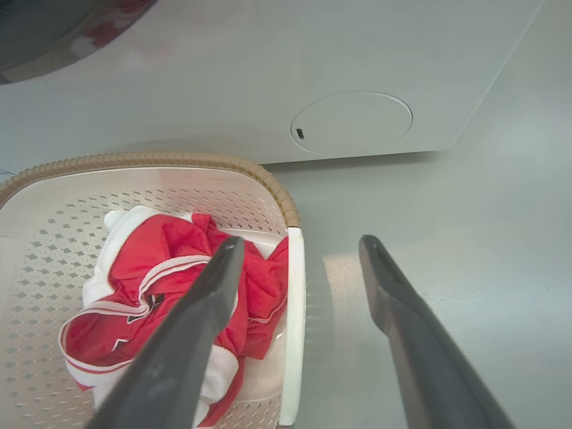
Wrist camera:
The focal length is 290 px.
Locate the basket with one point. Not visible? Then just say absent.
<109, 159>
